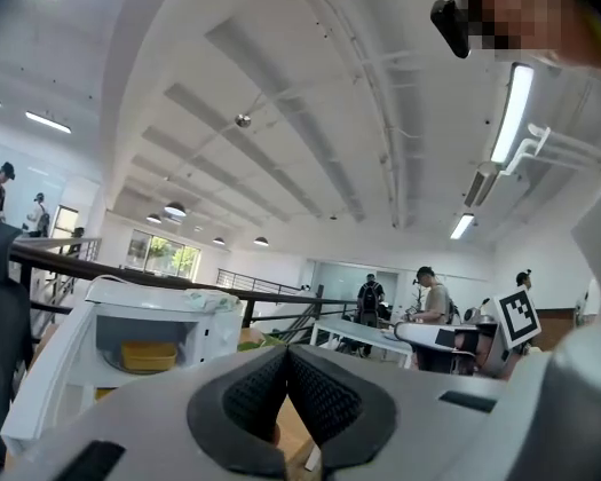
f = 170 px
Query: Depth to the spot at 318,234, please. Roughly is fine. Answer in a sentence.
Result: I'd say 6.3 m.
Query: Camera distance of the microwave located at 151,324? Roughly is fine. Tell me briefly.
Result: Close to 0.4 m.
Query: What's the range from the camera to the spot at 151,364? Roughly is fine. Answer in a sentence.
Result: Its depth is about 0.3 m.
Query: So how far away from us is the spot at 394,133 in this picture? Roughly is fine. Answer in a sentence.
Result: The depth is 2.2 m.
Query: Is the spot at 214,257 at less than 4 m from the camera? Write 1 for yes and 0 for no.
Result: 0
Query: Which object lies further away from the lens, the spot at 416,261 or the spot at 298,277? Answer in a sentence.
Result: I'd go with the spot at 298,277.
Query: What's the range from the camera to the spot at 398,268? Roughly is fine. Tell me briefly.
Result: Somewhere near 4.8 m.
Query: Any idea how far the microwave located at 151,324 is from the spot at 394,133? Roughly is fine. Answer in a sentence.
Result: It comes to 3.2 m.
